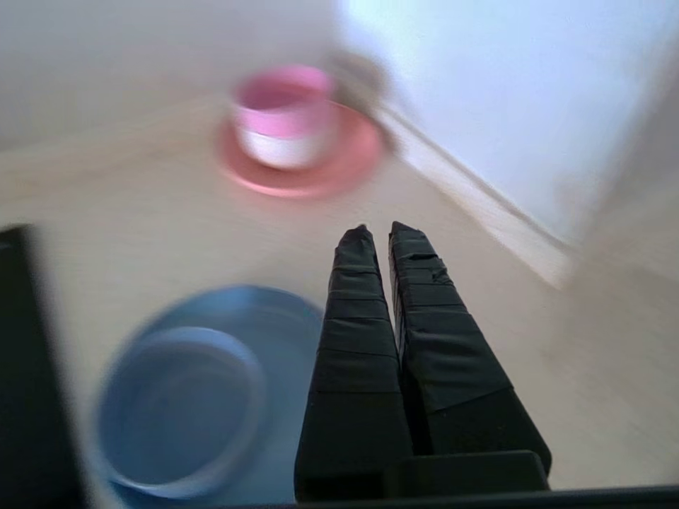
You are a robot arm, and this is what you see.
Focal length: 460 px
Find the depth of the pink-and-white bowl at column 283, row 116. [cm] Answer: 50.2 cm
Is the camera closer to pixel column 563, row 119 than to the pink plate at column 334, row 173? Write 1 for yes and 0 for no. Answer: 1
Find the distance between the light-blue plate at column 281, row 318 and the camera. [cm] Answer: 41.9 cm
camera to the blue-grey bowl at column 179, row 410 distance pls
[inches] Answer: 14.0 in
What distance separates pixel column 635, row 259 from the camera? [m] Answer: 0.461 m
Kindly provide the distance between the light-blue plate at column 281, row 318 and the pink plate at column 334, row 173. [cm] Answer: 21.5 cm
